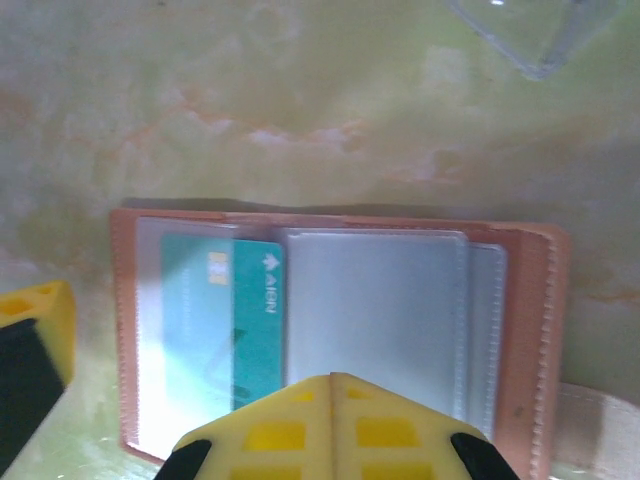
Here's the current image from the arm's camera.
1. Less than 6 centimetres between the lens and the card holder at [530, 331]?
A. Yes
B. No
B
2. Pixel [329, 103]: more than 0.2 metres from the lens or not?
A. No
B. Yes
A
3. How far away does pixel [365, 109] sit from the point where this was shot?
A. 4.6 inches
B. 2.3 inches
A
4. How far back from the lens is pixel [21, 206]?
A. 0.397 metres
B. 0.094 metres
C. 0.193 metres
C
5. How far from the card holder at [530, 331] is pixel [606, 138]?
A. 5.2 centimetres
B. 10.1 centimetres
A
